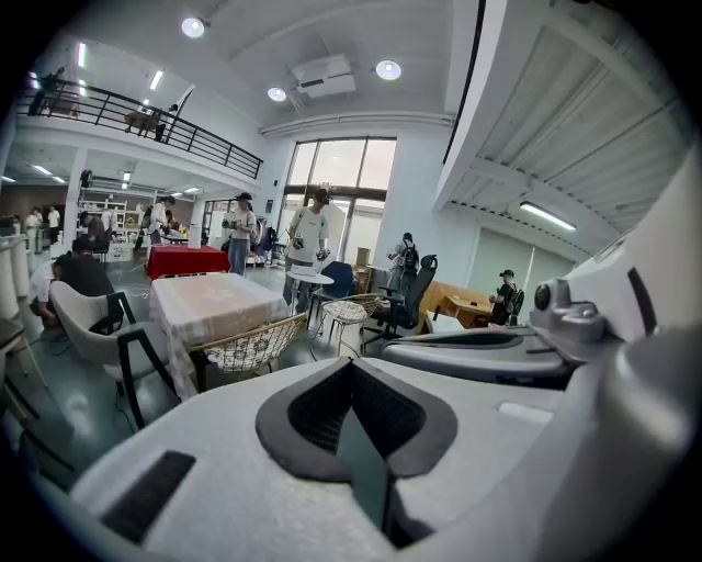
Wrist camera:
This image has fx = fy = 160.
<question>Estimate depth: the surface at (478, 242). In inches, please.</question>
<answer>133.4 in</answer>
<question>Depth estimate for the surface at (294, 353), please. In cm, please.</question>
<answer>145.6 cm</answer>
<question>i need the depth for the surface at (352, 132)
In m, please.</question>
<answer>3.987 m</answer>
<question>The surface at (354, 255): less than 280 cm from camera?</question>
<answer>nope</answer>
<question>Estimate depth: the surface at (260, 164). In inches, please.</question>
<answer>184.2 in</answer>
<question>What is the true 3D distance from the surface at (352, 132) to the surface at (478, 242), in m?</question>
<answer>4.651 m</answer>
